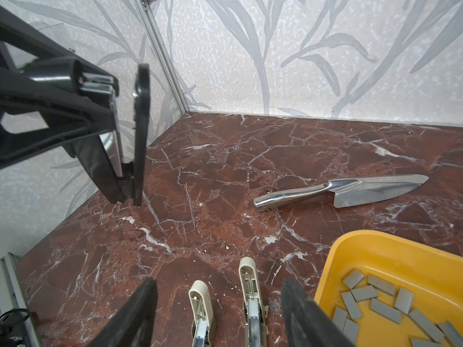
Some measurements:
Input: If the shiny steel trowel-shaped server got shoved away from the black plastic stapler, would it move to the right from the camera's view?
Output: Yes.
Input: Would packing the black plastic stapler away shrink the tally of items left of the gripper in the camera's view?
Output: Yes.
Input: Suppose a toy car drives from the shiny steel trowel-shaped server straight to the photo's left side. Does it have to cross the middle of the photo?
Output: Yes.
Input: Assuming identical actual sizes, which would cover more pixels: the shiny steel trowel-shaped server or the black plastic stapler?
Output: The black plastic stapler.
Input: With fake shallow focus locked on the nearest part of the scene, which of the shiny steel trowel-shaped server or the black plastic stapler would look softer?
Output: The shiny steel trowel-shaped server.
